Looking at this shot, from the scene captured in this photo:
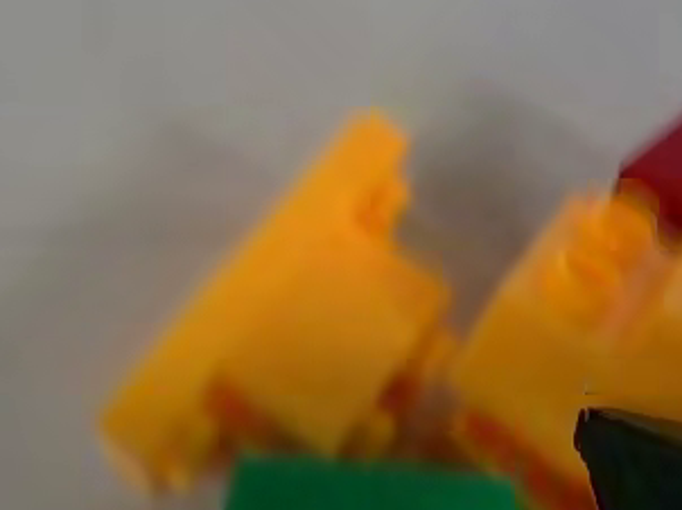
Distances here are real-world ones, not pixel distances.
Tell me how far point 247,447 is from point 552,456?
0.044 meters

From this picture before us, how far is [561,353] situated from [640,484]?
36 mm

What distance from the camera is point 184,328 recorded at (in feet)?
0.461

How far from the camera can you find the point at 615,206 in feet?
0.458

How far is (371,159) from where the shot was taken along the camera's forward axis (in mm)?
158

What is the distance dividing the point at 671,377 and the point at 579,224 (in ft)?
0.089

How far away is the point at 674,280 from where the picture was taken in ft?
0.417

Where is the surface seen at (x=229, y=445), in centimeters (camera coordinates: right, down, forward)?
(-1.7, 2.9, 13.5)

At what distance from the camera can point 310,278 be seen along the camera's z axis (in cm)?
14.6

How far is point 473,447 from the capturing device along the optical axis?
133 mm

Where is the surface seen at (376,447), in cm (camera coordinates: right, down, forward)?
(0.5, 2.9, 13.3)

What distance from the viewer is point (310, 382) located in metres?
0.136

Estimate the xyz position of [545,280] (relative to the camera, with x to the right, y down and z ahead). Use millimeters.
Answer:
(29, 4, 132)

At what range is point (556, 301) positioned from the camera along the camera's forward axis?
130mm

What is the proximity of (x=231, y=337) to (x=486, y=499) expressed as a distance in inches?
1.82

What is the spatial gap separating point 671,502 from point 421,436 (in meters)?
0.056

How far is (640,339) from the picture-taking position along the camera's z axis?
0.408 ft
